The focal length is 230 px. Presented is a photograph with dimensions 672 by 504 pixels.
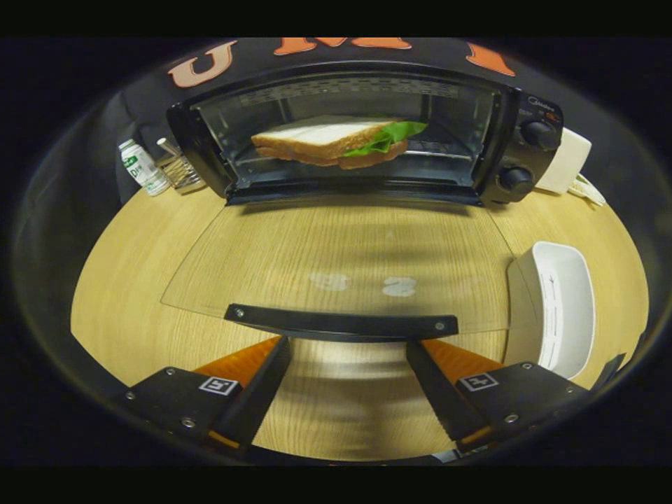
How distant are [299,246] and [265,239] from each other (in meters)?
0.039

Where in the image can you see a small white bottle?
[143,166]

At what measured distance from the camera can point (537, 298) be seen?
10.1 centimetres

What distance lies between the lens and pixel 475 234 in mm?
182

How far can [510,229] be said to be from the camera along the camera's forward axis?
18.0 cm

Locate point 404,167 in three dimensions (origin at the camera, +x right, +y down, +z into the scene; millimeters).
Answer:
(66, -95, 202)

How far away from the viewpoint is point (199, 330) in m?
0.178

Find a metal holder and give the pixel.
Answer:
(181, 171)

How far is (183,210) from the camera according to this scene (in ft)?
0.948

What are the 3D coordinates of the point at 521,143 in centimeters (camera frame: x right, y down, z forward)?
(14.1, -10.0, 11.3)

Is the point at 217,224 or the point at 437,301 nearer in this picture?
the point at 437,301

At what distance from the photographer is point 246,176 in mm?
231

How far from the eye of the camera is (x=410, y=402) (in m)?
0.120

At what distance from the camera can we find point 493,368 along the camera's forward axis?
76mm

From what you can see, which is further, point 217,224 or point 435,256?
point 217,224

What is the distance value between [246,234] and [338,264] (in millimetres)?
110

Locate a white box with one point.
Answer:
(568, 159)

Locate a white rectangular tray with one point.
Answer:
(558, 308)

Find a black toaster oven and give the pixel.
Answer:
(526, 150)

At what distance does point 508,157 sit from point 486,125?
1.43 inches

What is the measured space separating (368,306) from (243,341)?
10.8cm

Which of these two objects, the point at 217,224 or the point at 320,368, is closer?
the point at 320,368
